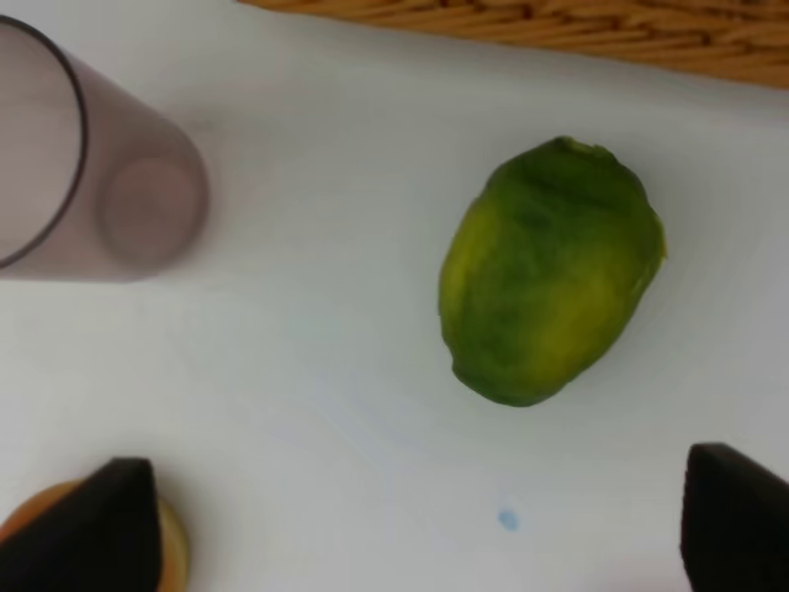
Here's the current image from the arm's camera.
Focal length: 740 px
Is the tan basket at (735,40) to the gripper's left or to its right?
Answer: right
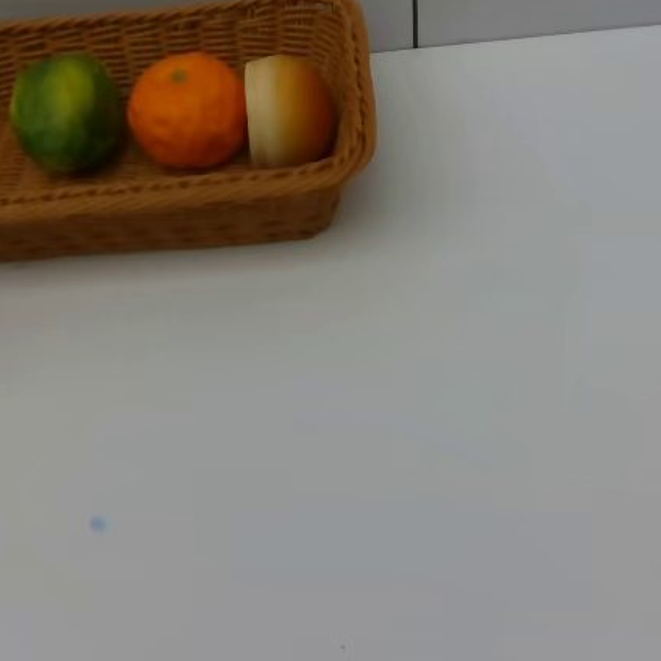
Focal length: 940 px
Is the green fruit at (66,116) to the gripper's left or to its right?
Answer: left
